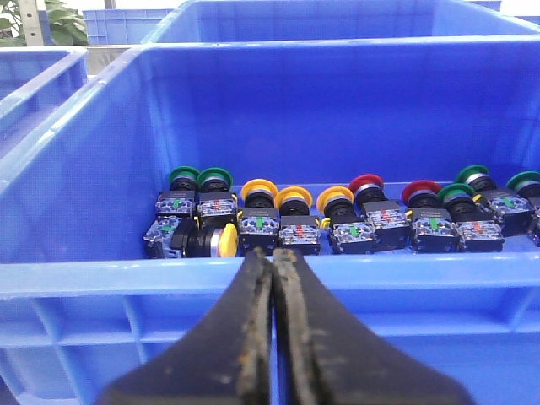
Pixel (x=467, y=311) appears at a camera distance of 15.1 centimeters.
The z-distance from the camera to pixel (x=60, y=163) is 23.4 centimeters.
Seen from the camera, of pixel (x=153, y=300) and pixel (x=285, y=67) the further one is pixel (x=285, y=67).
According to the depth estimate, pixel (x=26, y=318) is 14.3 centimeters from the camera.
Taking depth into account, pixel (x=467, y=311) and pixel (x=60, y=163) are 21.4 centimeters apart.
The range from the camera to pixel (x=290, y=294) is 8.7 centimeters.
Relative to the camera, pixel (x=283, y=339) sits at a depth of 10.0 centimeters.
